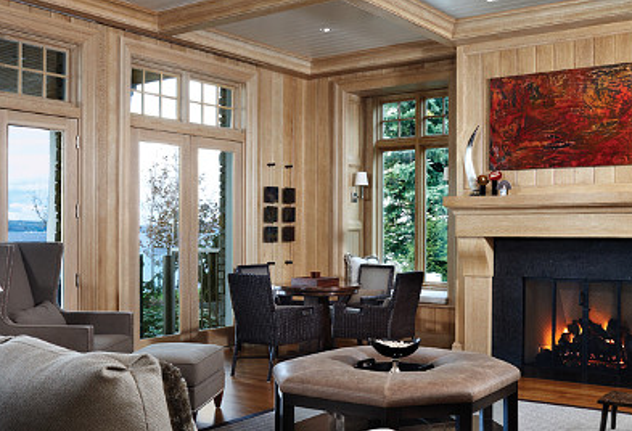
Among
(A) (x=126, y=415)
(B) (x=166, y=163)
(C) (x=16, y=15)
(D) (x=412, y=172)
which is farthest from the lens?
(D) (x=412, y=172)

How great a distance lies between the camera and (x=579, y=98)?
6.09 m

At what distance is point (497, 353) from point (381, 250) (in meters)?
2.35

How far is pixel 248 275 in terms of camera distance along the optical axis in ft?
20.1

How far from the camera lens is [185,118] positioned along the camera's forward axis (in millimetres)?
7177

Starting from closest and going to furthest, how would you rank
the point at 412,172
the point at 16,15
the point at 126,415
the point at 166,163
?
the point at 126,415, the point at 16,15, the point at 166,163, the point at 412,172

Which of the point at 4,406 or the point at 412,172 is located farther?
the point at 412,172

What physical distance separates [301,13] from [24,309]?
314 centimetres

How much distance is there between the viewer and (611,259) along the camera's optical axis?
594cm

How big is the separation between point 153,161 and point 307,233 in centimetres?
206

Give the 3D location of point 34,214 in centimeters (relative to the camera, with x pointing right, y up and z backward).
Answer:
(-210, 0, -600)

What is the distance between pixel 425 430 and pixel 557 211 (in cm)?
277

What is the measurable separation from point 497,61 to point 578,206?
1.50m

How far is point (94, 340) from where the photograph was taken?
5.04 meters

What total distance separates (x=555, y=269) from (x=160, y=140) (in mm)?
3581

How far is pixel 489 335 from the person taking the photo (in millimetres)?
6550

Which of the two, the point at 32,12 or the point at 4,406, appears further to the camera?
the point at 32,12

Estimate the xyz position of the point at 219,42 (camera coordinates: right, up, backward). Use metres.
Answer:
(-0.87, 1.57, -7.19)

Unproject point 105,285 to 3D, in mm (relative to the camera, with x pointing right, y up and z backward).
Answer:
(-1690, -569, -6393)

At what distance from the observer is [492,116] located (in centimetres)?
656

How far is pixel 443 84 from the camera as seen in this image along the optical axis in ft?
25.5

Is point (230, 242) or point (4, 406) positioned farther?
point (230, 242)

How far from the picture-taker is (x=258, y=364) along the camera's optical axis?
21.8 ft
